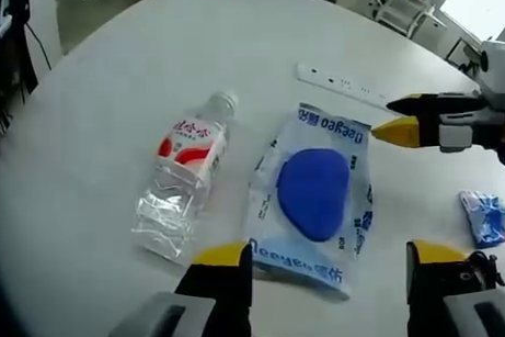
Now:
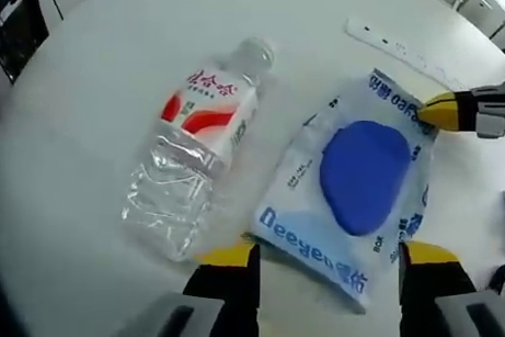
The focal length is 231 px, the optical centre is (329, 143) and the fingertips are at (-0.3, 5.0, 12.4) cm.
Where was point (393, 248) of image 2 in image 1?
[355, 243]
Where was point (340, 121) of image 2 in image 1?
[284, 156]
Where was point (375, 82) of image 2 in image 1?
[303, 114]
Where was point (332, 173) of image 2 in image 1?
[289, 195]
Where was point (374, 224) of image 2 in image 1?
[333, 229]
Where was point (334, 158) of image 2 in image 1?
[289, 183]
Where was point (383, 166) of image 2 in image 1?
[330, 181]
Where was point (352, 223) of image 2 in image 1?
[314, 228]
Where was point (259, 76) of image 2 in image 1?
[225, 122]
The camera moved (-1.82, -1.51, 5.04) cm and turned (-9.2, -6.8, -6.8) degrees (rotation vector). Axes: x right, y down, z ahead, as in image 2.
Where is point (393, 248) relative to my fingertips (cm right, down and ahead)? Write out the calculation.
Match in image 1: (355, 243)
Lens distortion: noticeable, but triangulation still works here
Corrected for the turn = (355, 243) rotated by (9.2, 6.8, 6.8) degrees = (371, 207)
Shift in y = 207 - 248 = -41 px
Pixels from centre = 207 - 143 = 64 px
Depth = (focal length · move down - pixels from centre · move ahead) / shift = (231 · (-1.51) - 64 · 5.04) / (-41) = (-348.81 - 322.56) / (-41) = -671.37 / (-41) = 16.4 cm
Right of the camera ≈ 5.1 cm
Down from the camera ≈ 8.3 cm
Offset = (right, down, depth) - fingertips = (5.1, 8.3, 16.4) - (-0.3, 5.0, 12.4) = (5.4, 3.3, 4.0) cm
Between the fingers? no
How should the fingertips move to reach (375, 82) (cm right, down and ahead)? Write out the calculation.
Match in image 1: (303, 114)
Lens distortion: too large to triangulate
Depth ≈ 24.1 cm
Right of the camera ≈ 4.9 cm
Down from the camera ≈ -6.5 cm
Offset = (right, down, depth) - fingertips = (4.9, -6.5, 24.1) - (-0.3, 5.0, 12.4) = (5.2, -11.5, 11.7) cm
Between the fingers? no
